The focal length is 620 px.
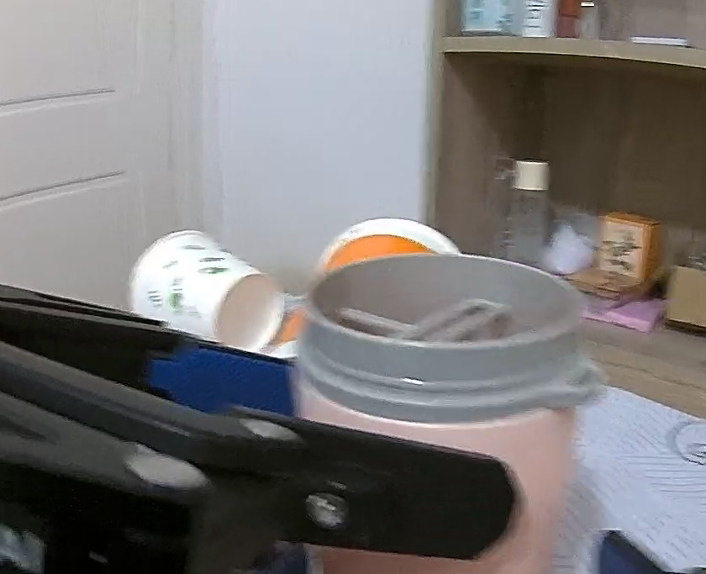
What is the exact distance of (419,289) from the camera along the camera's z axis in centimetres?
15.0

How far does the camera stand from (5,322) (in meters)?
0.127

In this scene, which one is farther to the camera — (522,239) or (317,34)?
(317,34)

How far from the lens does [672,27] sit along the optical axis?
0.722 metres

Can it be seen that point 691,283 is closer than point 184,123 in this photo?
Yes

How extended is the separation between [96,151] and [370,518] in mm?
1343

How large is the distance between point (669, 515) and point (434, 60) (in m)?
0.572

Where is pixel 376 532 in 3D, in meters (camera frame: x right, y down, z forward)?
(0.003, 0.036, 0.087)

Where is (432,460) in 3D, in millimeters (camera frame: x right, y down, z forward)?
(12, 26, 90)

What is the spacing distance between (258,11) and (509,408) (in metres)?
1.386

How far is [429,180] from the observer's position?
707mm

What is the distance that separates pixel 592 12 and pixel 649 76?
0.149 m

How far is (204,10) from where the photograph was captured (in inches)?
54.37

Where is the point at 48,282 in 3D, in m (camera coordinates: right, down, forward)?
(-0.648, -0.034, 1.224)

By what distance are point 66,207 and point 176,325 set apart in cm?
102.0

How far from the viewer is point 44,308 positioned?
141 millimetres

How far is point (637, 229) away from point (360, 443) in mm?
743

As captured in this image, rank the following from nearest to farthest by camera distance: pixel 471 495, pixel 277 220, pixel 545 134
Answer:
pixel 471 495 → pixel 545 134 → pixel 277 220

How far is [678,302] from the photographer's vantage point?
633mm

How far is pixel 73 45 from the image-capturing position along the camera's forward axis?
115.4 cm

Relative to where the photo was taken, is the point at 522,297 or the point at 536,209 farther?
the point at 536,209

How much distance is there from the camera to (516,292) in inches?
5.71

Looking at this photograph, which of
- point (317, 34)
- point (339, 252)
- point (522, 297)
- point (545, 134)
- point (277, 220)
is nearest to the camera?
point (522, 297)
